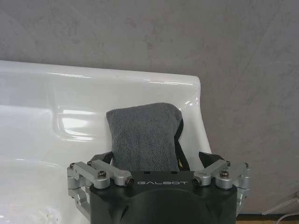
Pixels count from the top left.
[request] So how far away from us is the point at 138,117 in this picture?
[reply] Around 23.3 cm.
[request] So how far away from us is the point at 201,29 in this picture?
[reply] Around 23.9 cm.
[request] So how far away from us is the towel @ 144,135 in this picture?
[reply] Around 21.3 cm.
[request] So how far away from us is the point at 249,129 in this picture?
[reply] Around 40.5 cm.
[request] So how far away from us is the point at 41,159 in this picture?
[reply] Around 24.0 cm.
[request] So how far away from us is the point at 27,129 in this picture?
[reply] Around 26.6 cm.
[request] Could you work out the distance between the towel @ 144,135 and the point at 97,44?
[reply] Straight line: 14.1 cm.
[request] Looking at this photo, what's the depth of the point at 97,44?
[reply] About 24.6 cm from the camera.
